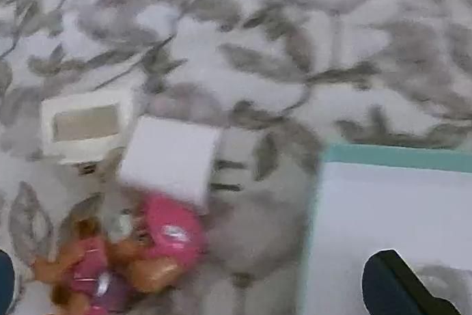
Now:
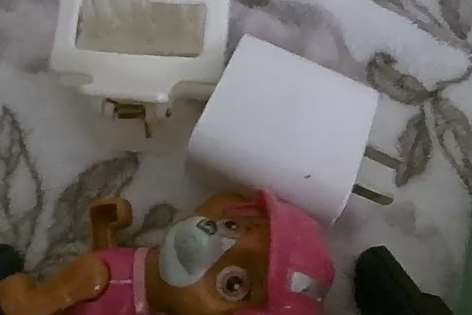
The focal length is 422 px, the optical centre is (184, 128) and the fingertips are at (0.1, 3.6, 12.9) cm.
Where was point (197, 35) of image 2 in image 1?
[117, 122]
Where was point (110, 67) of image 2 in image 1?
[73, 148]
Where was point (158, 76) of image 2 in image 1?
[98, 148]
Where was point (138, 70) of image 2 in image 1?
[87, 147]
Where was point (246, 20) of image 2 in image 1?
[154, 103]
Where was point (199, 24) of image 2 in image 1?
[117, 115]
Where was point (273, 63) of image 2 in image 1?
[155, 128]
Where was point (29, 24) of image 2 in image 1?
[27, 131]
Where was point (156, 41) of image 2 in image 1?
[96, 129]
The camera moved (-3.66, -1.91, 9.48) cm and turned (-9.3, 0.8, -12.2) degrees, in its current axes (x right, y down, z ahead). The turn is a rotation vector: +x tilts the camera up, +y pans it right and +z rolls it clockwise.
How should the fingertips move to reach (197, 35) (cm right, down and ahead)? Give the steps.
Match in image 1: (117, 122)
Lens distortion: small
With the camera's turn undone = (117, 122) rotated by (9.3, -0.8, 12.2) degrees = (120, 38)
Parallax in x = 120 - 197 = -77 px
Pixels from centre = 120 - 184 = -64 px
Depth = (focal length * move right - pixels from centre * move ahead) / parallax = (422 * (-3.66) - (-64) * 9.48) / (-77) = (-1544.52 - (-606.72)) / (-77) = -937.8 / (-77) = 12.2 cm
Right of the camera = (x - centre x) * depth / focal length = (197 - 184) * 12.2 / 422 = 0.4 cm
Down from the camera = (y - centre y) * depth / focal length = (35 - 128) * 12.2 / 422 = -2.7 cm
Offset = (right, down, depth) - fingertips = (0.4, -2.7, 12.2) - (0.1, 3.6, 12.9) = (0.3, -6.3, -0.7) cm
Would closing now pinch that exact spot? no
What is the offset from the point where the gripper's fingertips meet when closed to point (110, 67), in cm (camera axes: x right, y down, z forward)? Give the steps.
Match in image 1: (73, 148)
Lens distortion: too large to triangulate
Estimated depth ~ 11.3 cm
Right of the camera = (x - centre x) * depth / focal length = (110 - 184) * 11.3 / 422 = -2.0 cm
Down from the camera = (y - centre y) * depth / focal length = (67 - 128) * 11.3 / 422 = -1.6 cm
Offset = (right, down, depth) - fingertips = (-2.0, -1.6, 11.3) - (0.1, 3.6, 12.9) = (-2.1, -5.2, -1.6) cm
Would closing now pinch that exact spot? no
